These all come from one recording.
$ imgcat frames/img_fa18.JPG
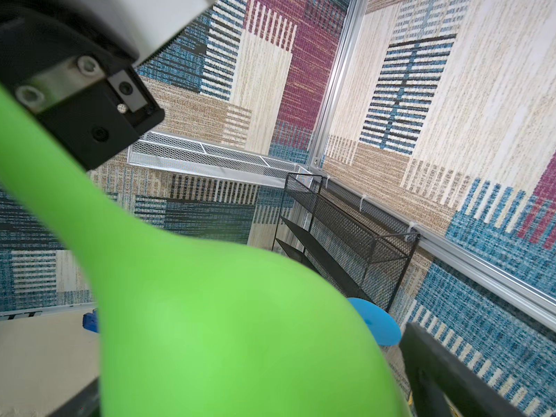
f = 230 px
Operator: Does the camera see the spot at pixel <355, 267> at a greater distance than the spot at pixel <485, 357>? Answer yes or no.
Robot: yes
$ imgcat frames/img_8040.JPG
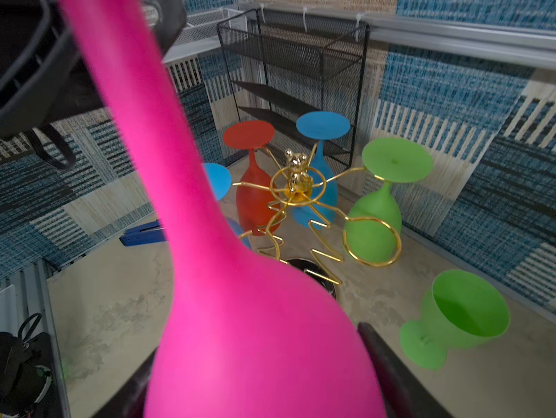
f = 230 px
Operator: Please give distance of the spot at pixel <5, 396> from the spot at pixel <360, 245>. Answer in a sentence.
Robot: They're about 563 mm apart.
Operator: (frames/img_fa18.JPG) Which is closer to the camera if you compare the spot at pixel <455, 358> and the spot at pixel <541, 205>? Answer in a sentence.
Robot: The spot at pixel <455, 358> is closest.
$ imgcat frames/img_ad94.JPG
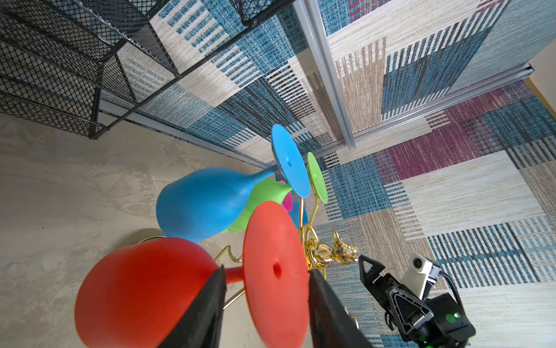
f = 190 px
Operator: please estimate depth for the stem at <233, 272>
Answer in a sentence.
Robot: The depth is 129 mm.
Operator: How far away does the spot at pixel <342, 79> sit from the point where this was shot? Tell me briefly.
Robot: 502 mm, roughly.
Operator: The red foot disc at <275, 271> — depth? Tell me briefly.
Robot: Somewhere near 120 mm.
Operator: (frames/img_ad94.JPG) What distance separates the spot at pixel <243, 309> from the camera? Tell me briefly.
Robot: Approximately 500 mm.
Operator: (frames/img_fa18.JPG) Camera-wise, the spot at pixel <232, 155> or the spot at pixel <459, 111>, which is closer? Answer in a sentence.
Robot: The spot at pixel <459, 111> is in front.
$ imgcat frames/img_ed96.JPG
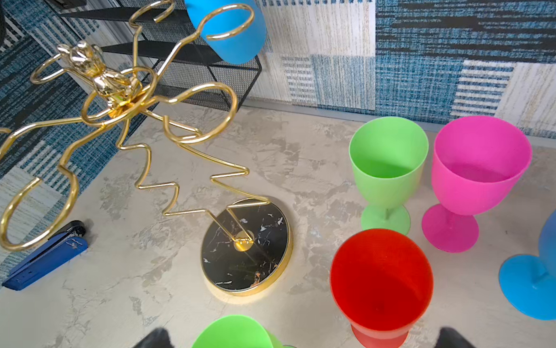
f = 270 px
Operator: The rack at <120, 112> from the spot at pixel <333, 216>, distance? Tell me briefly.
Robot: Looks like 322 mm.
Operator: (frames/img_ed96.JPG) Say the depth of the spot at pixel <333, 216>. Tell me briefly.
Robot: Approximately 448 mm.
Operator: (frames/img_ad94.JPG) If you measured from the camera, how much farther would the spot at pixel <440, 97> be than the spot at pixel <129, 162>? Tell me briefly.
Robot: Close to 348 mm.
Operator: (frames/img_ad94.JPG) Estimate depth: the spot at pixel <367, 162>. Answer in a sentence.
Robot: It's about 834 mm away.
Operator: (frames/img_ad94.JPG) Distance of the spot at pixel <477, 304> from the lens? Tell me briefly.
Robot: Depth: 612 mm.
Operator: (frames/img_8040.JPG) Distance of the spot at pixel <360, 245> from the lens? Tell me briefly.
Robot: About 351 mm from the camera.
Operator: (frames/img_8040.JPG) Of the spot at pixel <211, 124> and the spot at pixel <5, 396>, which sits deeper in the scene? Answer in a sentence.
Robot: The spot at pixel <211, 124> is the farther one.
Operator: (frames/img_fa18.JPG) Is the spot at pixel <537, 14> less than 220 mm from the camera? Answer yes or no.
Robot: no
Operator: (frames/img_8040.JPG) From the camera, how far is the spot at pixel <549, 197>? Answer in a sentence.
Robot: The spot at pixel <549, 197> sits about 388 mm away.
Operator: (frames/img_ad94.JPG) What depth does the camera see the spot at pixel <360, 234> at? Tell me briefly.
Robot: Roughly 802 mm.
